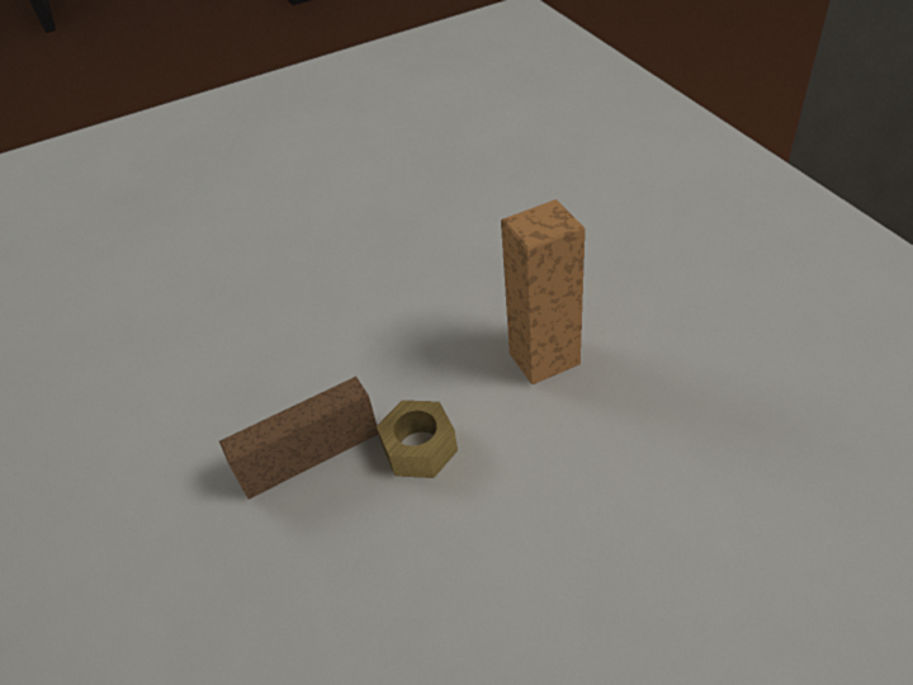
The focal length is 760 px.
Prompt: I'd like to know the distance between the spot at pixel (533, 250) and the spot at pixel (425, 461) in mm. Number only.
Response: 84

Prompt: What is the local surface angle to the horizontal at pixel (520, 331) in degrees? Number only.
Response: 90

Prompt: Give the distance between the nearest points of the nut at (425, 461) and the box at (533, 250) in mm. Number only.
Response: 39

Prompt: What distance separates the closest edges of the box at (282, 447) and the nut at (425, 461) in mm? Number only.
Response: 5

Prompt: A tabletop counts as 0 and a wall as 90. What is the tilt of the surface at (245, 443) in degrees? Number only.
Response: 1

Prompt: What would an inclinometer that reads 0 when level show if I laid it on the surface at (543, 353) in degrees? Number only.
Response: 90

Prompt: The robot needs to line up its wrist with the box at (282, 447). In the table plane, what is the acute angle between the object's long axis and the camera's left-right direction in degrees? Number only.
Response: 30

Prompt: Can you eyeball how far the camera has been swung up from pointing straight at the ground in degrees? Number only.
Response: 44

